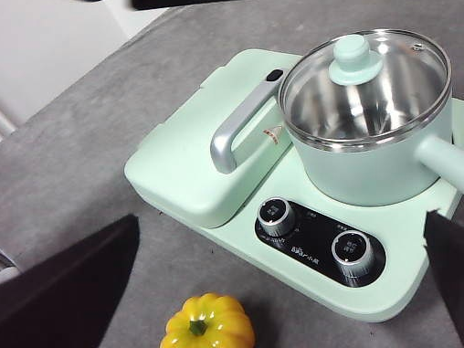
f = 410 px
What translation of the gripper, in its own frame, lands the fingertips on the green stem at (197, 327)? 7.2 cm left, 21.6 cm down, 16.4 cm forward
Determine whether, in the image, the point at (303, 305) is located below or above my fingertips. below
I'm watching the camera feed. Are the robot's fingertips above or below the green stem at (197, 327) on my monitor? above
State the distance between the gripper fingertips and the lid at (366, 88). 26.7 cm
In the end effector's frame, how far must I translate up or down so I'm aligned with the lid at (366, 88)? 2.9 cm down
